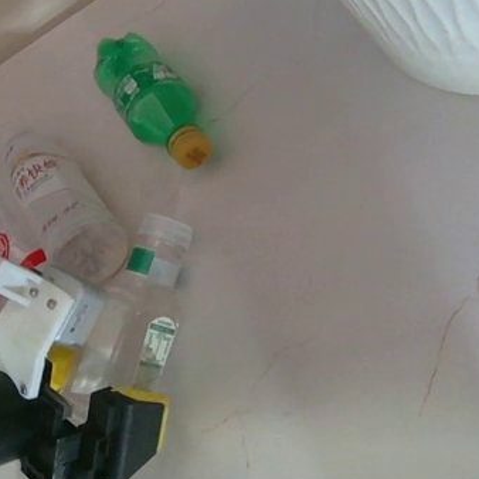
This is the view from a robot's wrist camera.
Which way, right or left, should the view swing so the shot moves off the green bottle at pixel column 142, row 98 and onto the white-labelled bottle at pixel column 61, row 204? Left.
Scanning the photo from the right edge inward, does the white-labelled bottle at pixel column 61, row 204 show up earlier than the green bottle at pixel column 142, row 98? No.
